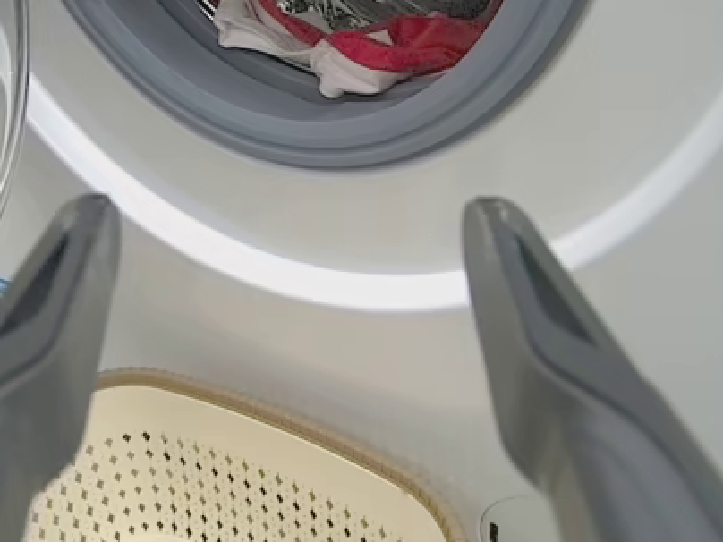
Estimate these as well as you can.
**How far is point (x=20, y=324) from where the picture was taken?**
8.5 cm

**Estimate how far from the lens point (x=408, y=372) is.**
48.9 cm

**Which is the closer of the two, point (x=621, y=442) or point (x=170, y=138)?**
point (x=621, y=442)

